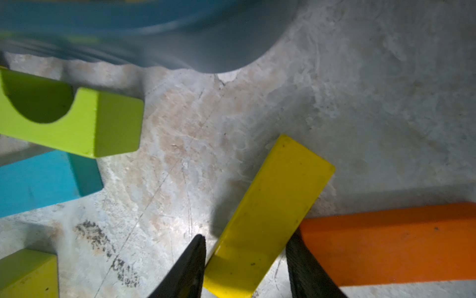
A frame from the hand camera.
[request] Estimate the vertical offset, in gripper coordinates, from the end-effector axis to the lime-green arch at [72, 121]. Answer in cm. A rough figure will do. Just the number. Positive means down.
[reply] -6
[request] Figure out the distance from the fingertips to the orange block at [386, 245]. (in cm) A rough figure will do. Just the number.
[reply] 7
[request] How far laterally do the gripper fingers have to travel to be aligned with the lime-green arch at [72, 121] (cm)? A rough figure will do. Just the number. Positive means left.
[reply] +8
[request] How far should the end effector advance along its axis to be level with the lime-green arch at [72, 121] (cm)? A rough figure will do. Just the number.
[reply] 1
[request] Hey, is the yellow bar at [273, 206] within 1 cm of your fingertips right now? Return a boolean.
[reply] False
